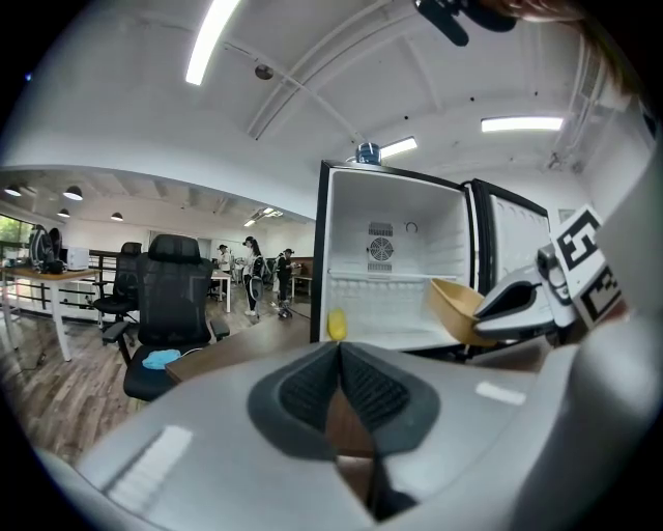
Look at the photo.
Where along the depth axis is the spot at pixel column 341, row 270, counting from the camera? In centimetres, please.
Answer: ~53.8 cm
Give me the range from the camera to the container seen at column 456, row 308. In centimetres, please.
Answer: ~18.5 cm
